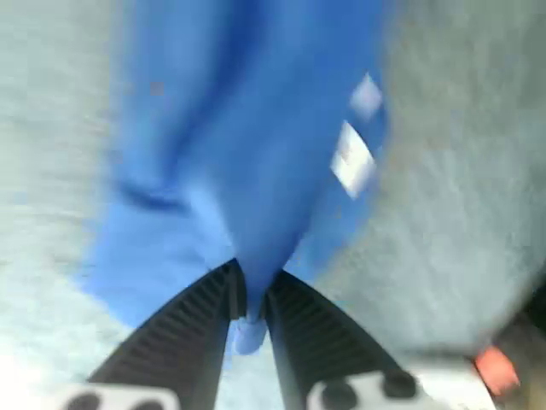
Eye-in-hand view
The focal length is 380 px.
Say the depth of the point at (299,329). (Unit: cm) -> 10.1cm
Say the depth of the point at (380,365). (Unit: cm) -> 8.4cm
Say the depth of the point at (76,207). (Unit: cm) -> 23.7cm
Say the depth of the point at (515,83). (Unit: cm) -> 19.9cm
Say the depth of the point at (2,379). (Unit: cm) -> 28.0cm
